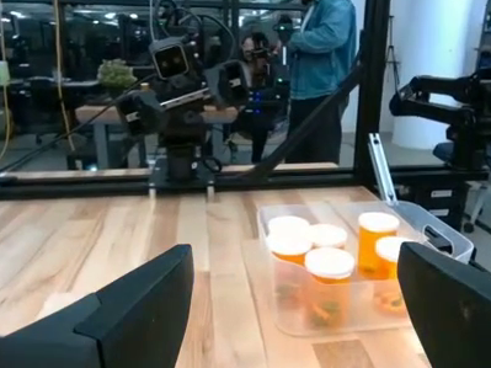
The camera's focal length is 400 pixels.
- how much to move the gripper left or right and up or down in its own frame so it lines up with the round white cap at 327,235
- It's 5.7 cm to the right and 13.3 cm down.
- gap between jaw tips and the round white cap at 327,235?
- Estimated at 32.1 cm.
